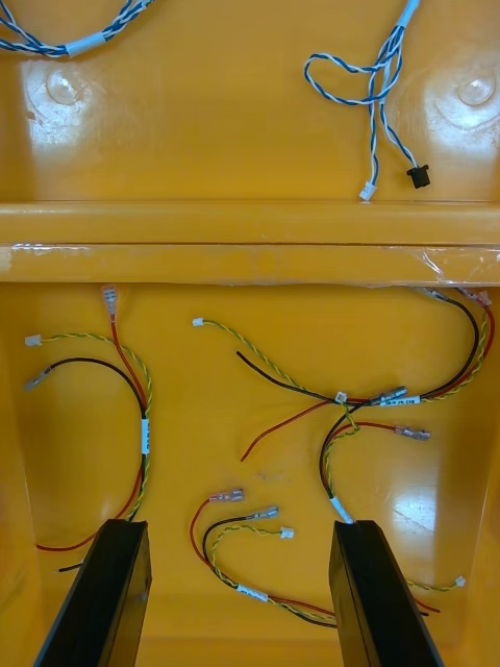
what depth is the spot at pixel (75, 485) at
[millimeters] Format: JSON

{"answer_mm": 263}

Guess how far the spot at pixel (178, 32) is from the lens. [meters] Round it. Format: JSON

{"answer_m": 0.20}

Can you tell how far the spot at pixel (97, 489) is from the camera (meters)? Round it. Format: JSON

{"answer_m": 0.26}

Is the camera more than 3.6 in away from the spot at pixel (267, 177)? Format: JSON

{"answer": true}

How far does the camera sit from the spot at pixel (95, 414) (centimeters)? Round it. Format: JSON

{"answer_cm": 25}

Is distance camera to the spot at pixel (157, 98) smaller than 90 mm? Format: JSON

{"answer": false}

